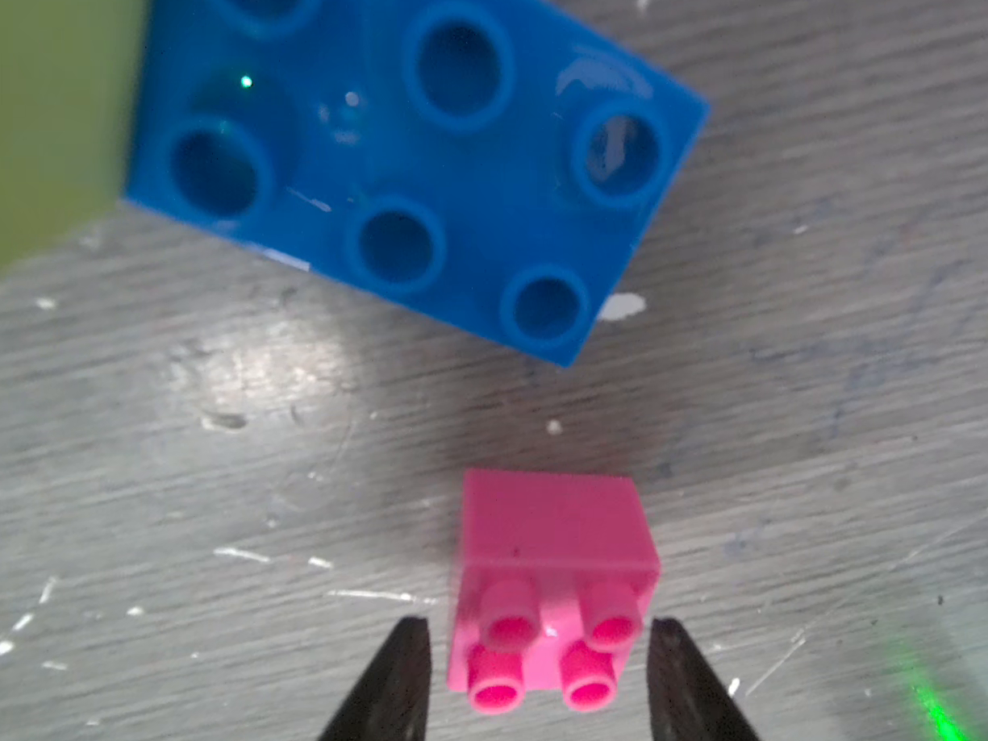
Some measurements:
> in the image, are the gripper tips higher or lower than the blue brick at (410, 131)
Lower
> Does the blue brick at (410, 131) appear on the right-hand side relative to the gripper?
No
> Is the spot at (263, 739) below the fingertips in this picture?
Yes
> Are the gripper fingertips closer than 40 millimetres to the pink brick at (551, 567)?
Yes
